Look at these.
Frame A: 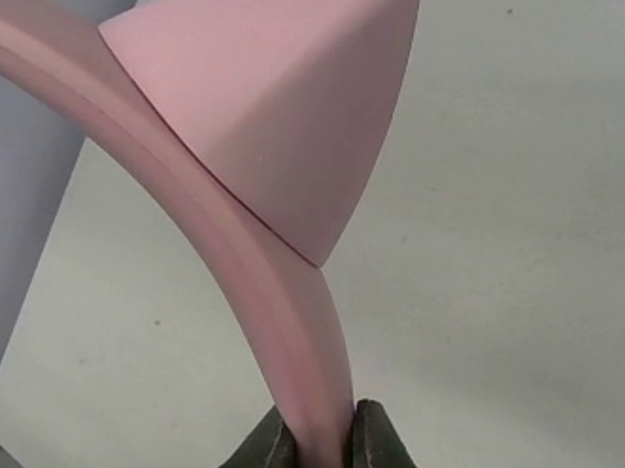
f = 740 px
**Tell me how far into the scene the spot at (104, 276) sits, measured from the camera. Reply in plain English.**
I'd estimate 0.790 meters.

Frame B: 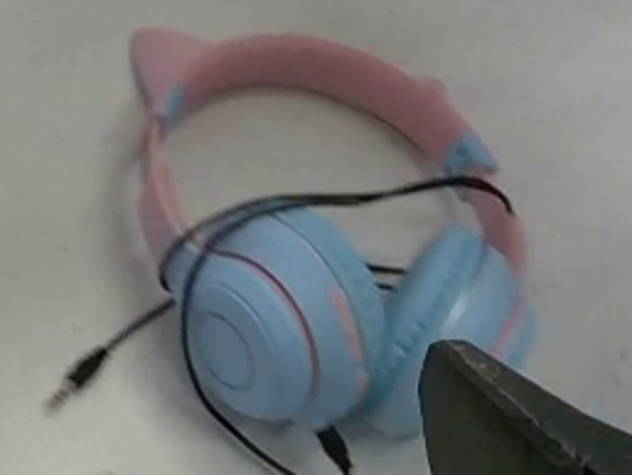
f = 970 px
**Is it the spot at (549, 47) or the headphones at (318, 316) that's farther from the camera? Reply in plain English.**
The spot at (549, 47) is more distant.

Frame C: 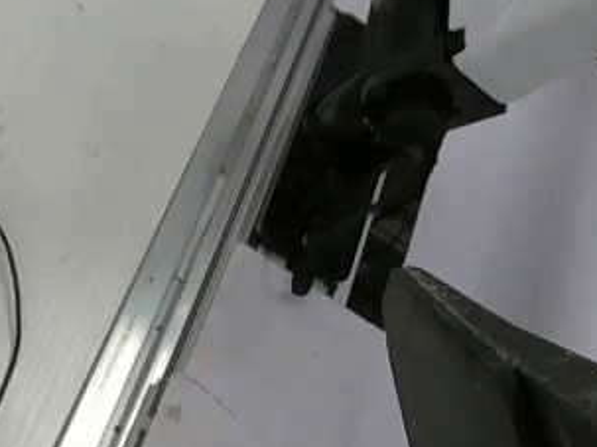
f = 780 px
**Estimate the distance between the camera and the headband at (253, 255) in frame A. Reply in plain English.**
Looks like 0.111 meters.

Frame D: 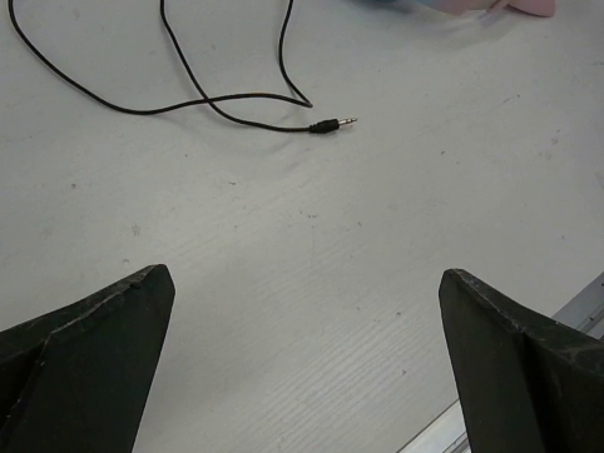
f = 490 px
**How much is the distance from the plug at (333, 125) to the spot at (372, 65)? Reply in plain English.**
approx 0.064 meters

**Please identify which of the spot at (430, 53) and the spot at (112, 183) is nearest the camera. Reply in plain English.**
The spot at (112, 183), by the look of it.

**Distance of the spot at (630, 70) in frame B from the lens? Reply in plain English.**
I'd estimate 0.607 meters.

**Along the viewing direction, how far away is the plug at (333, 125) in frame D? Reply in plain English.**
Somewhere near 0.344 meters.

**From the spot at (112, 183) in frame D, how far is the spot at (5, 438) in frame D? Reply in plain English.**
I'd say 0.244 meters.

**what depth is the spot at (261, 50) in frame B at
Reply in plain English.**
About 0.477 meters.

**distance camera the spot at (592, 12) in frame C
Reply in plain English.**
0.360 meters, roughly.

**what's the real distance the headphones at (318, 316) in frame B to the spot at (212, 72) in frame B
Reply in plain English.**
Straight line: 0.163 meters.

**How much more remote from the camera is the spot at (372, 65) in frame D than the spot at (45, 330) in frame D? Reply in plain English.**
It's 0.274 meters deeper.

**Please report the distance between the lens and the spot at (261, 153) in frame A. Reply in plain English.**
The camera is 0.112 meters from the spot at (261, 153) in frame A.

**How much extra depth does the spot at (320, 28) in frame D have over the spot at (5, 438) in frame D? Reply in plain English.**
That's about 0.289 meters.

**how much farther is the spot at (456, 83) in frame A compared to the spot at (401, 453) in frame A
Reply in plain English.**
Roughly 0.454 meters farther from the camera.

